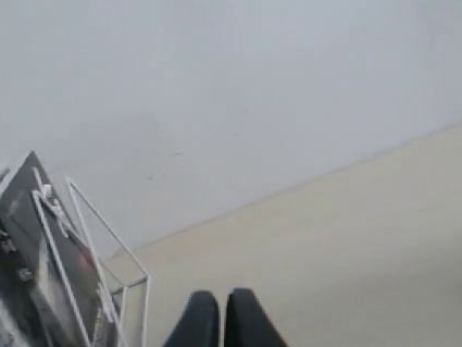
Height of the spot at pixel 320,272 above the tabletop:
0.0 cm
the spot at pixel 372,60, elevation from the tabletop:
12.0 cm
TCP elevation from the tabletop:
23.7 cm
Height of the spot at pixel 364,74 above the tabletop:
10.9 cm
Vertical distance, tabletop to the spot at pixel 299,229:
0.0 cm
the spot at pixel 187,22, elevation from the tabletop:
24.4 cm
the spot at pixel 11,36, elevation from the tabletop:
30.7 cm
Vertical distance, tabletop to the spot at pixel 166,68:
20.7 cm
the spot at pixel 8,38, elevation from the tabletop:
30.6 cm
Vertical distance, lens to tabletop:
31.1 cm
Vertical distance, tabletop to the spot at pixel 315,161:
2.5 cm
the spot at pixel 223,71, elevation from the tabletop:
17.8 cm
